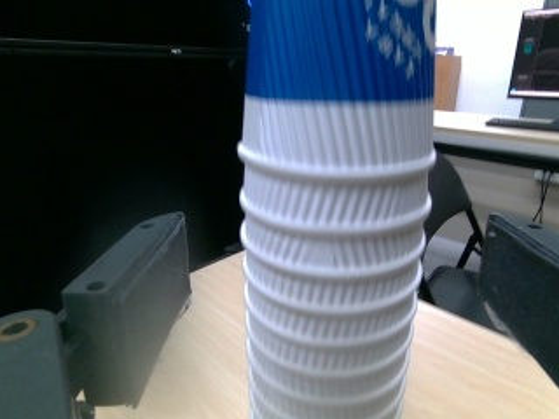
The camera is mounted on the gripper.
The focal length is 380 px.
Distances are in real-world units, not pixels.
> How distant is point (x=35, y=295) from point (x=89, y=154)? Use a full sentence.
The real-world distance between point (x=89, y=154) and point (x=35, y=295) is approximately 456 mm.
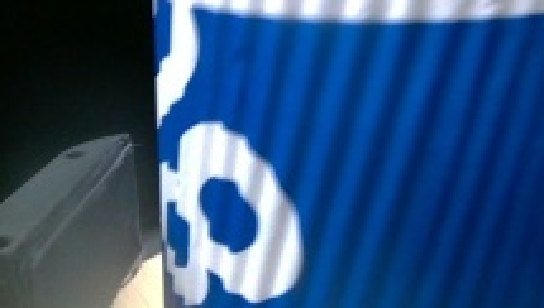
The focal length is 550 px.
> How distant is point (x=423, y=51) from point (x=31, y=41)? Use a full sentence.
The real-world distance between point (x=31, y=41) and point (x=423, y=51) is approximately 1240 mm.
